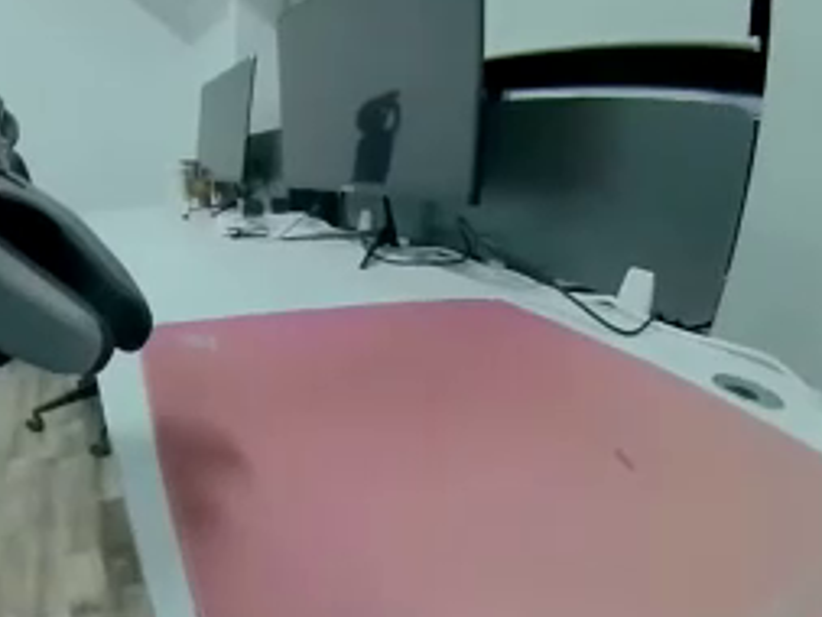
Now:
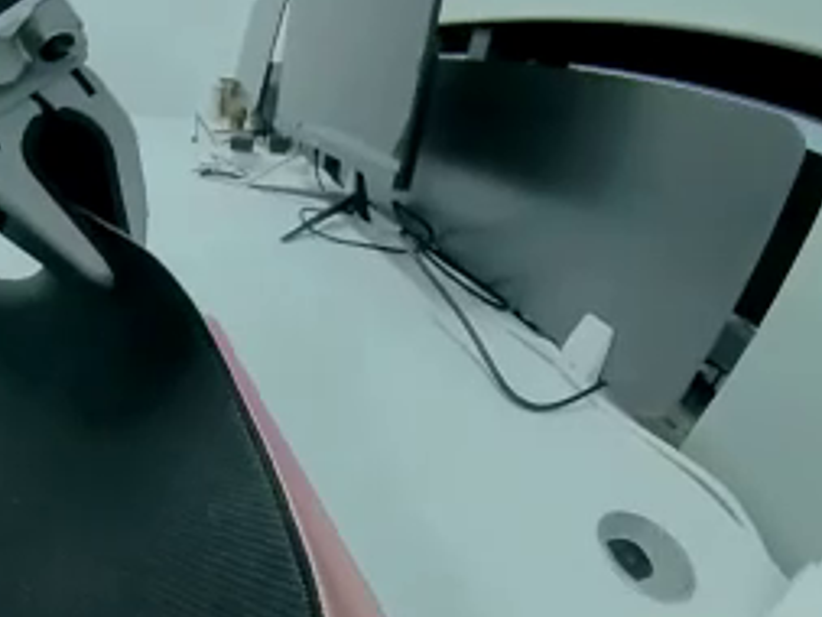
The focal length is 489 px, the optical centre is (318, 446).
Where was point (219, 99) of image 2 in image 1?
[185, 181]
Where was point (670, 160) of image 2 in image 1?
[663, 149]
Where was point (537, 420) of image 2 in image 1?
[631, 343]
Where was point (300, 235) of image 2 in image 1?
[370, 263]
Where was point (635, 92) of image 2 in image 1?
[624, 107]
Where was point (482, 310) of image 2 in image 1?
[541, 287]
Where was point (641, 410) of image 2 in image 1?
[688, 322]
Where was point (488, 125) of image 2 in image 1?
[502, 150]
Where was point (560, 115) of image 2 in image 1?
[566, 133]
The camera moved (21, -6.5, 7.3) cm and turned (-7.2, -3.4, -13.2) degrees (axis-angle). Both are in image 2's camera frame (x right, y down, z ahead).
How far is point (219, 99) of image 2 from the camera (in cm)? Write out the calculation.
In image 1: (185, 181)
Lens distortion: too large to triangulate
Depth ≈ 157.9 cm
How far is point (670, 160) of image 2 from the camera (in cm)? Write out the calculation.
In image 1: (663, 149)
Lens distortion: too large to triangulate
Depth ≈ 29.1 cm
